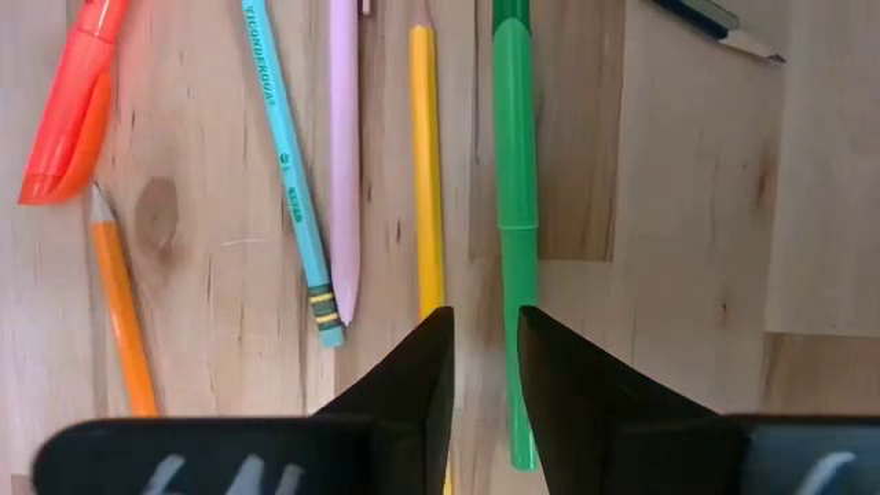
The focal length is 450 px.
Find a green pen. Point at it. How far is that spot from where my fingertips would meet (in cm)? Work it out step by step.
Where the fingertips would meet: at (491, 326), depth ≈ 10.9 cm
Green pen: at (512, 179), depth ≈ 13.1 cm
Forward = object depth - fingertip depth = 13.1 - 10.9 = 2.2 cm
Right of the fingertips ≈ 0.8 cm
Down from the fingertips ≈ -3.9 cm
Total distance = √(forward² + right² + down²) = √(2.2² + 0.8² + (-3.9)²) = 4.5 cm
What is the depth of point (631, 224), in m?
0.13
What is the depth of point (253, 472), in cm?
3.5
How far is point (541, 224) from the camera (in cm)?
13.8
